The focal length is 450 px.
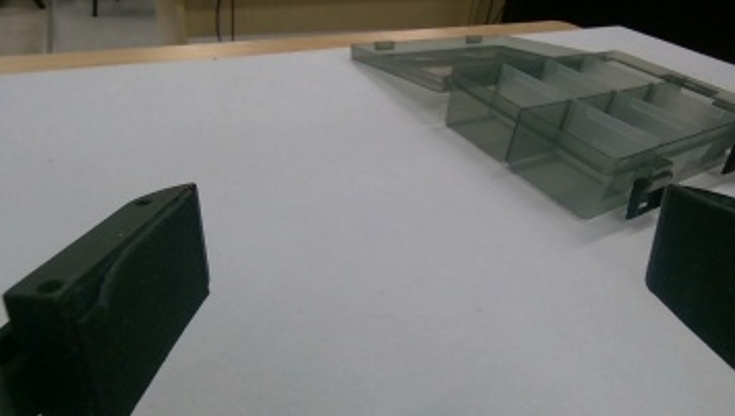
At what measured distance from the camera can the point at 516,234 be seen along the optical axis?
22.9cm

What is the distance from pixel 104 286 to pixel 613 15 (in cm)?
150.2

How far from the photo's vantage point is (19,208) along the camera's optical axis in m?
0.207

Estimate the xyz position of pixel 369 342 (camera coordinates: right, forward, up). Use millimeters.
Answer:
(1, 168, -50)

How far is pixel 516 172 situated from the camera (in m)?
0.276

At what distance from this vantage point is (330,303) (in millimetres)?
182

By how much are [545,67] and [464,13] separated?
66.60 inches

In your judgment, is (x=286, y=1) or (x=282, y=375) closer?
(x=282, y=375)

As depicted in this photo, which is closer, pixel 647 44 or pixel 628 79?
pixel 628 79

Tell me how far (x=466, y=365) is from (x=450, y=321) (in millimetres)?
20

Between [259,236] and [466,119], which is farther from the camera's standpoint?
[466,119]

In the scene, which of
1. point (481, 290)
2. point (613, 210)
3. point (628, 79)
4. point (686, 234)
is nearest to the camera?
point (686, 234)

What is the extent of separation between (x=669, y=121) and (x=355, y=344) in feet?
0.816

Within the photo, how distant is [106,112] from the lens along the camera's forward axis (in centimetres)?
28.6

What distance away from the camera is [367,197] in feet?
0.794

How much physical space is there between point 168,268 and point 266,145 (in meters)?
0.203

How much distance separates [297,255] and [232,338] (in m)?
0.048

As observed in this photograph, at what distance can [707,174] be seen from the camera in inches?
11.86

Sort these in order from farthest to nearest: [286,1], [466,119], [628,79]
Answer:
[286,1] → [628,79] → [466,119]

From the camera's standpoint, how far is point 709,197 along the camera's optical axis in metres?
0.082

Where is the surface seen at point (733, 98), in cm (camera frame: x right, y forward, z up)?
(27.2, 32.1, 8.1)

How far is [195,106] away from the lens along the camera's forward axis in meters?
0.304

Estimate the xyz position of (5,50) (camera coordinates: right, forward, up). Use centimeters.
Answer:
(-165.9, 204.6, 72.2)
